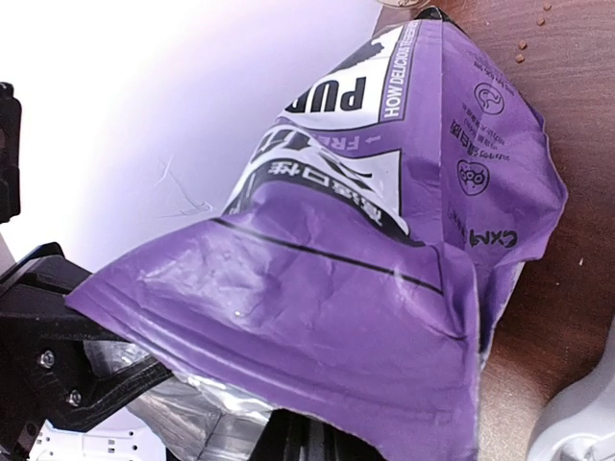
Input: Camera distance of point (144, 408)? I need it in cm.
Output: About 13.1 cm
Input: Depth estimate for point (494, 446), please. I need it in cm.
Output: About 16.6 cm
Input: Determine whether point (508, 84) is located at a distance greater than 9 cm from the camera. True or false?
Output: True
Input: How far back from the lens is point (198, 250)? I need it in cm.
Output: About 7.7 cm
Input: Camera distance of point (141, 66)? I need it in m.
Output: About 0.385 m
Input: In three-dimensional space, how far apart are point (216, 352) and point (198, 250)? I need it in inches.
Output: About 1.0 in
